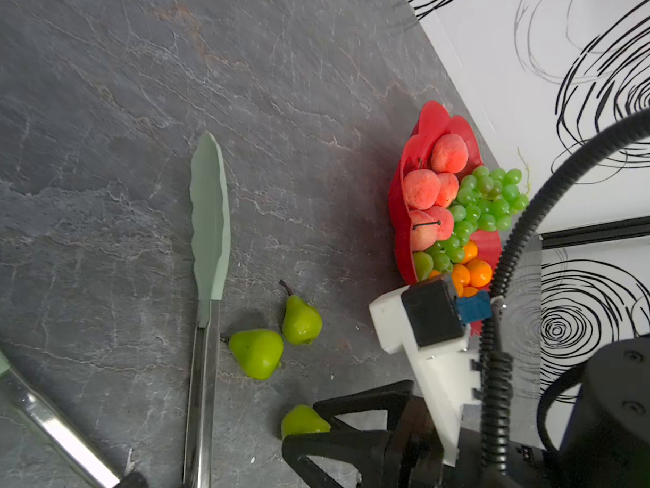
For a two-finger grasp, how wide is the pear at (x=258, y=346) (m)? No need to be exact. 0.03
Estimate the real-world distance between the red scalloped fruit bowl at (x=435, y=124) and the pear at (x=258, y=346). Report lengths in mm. 320
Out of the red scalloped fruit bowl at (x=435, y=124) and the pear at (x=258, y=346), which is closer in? pear
